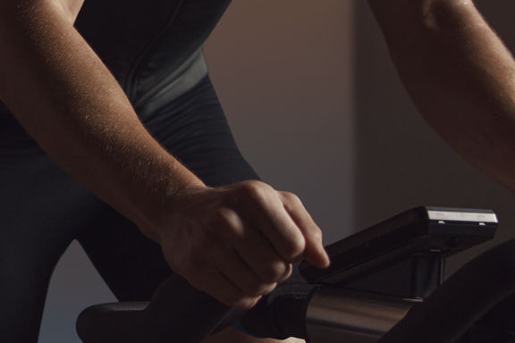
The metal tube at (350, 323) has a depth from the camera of 1.46 meters.
